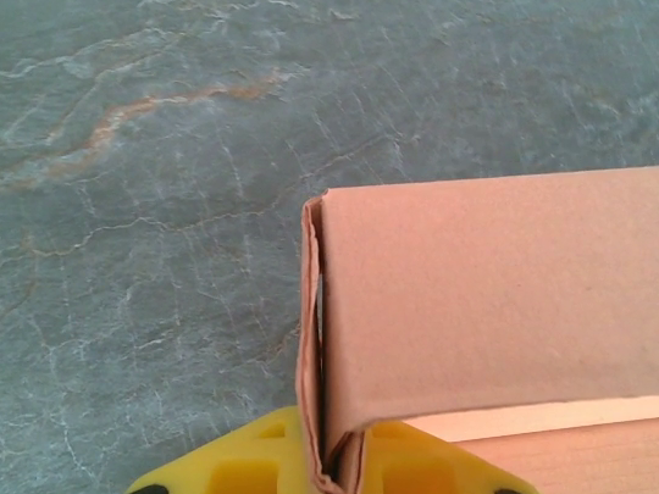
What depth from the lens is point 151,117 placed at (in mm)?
190

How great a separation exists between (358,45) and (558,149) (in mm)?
128

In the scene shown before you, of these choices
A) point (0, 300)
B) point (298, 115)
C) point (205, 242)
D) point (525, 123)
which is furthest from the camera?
point (525, 123)

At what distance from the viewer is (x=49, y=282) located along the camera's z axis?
0.17 meters

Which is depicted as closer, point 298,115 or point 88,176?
point 88,176

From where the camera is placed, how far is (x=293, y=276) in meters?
0.20

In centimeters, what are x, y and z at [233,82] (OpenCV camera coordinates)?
(-4.1, -7.1, 20.6)

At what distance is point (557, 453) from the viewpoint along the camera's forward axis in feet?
0.43

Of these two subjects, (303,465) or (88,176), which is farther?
(88,176)

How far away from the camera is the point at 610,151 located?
11.32 inches

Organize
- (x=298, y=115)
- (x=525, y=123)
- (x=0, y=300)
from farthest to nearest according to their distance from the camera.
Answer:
(x=525, y=123), (x=298, y=115), (x=0, y=300)

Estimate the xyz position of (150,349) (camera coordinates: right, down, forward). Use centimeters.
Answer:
(-6.5, 3.7, 17.2)

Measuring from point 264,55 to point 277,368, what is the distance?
0.14 meters

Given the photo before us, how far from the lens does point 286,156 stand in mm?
208

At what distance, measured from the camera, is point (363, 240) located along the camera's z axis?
66mm

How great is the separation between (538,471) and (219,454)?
101mm

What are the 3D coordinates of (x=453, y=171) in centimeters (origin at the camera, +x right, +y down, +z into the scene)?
(6.2, -3.8, 24.0)

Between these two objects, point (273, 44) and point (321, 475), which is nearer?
point (321, 475)

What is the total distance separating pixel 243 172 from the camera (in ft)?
0.66

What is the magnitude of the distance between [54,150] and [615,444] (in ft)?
0.68

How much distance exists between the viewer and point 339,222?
6.9cm

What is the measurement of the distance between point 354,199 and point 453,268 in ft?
0.06

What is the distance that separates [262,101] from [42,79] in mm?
85
